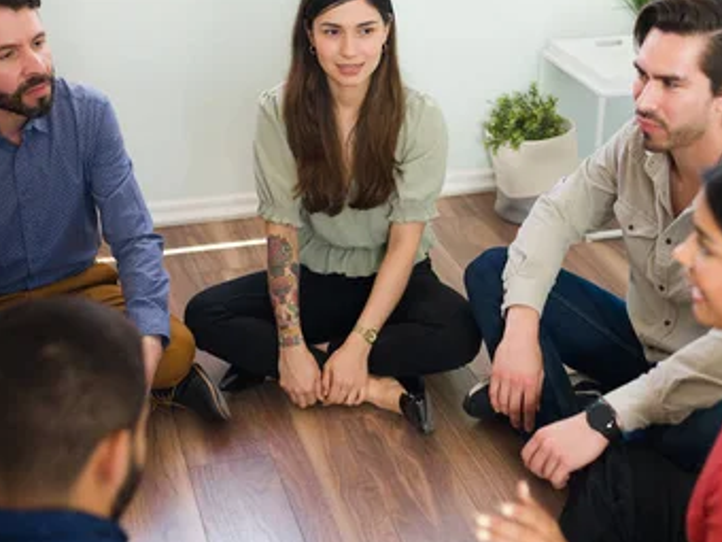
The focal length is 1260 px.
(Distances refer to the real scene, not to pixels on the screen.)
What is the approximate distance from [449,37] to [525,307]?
4.44ft

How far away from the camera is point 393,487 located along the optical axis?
251 cm

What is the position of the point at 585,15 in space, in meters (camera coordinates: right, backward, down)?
(0.66, -3.75, -0.75)

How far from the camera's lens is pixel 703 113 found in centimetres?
229

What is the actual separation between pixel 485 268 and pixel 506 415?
31 cm

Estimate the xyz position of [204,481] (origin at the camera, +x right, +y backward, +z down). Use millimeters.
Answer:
(-315, -2551, 424)

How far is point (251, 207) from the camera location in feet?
12.2

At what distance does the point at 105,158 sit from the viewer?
267cm

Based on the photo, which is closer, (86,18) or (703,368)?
(703,368)

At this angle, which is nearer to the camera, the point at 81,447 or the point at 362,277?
the point at 81,447

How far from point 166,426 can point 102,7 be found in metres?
1.25

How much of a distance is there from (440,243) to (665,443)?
1352mm

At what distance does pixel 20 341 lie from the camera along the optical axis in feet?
4.27

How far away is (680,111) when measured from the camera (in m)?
2.29

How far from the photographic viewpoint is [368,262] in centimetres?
283

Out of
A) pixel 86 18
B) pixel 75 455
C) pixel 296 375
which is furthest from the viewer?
pixel 86 18

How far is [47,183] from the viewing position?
264 centimetres

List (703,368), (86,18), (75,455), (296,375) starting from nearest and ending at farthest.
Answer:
(75,455) → (703,368) → (296,375) → (86,18)

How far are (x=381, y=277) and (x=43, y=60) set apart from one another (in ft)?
2.71

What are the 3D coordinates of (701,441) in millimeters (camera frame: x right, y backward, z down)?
(599, -2208, 299)

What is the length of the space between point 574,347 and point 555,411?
0.67 feet

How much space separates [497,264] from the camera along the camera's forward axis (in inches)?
106

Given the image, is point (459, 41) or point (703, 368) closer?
point (703, 368)
